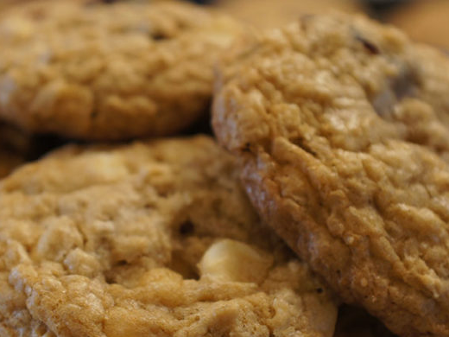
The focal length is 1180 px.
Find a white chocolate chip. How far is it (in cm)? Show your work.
Pixel: (234, 263)
Endpoints: (200, 259), (271, 264)
Size in pixels = √((271 - 200)² + (264 - 259)²) = 71 px
Real size ≈ 1.3 cm
Depth = focal length · real size / size in pixels = 1180 · 1.3 / 71 = 21.6 cm
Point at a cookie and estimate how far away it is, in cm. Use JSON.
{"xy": [143, 284], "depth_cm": 20.4}
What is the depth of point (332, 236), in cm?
20.0
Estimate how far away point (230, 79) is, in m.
0.21
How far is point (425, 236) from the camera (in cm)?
20.3
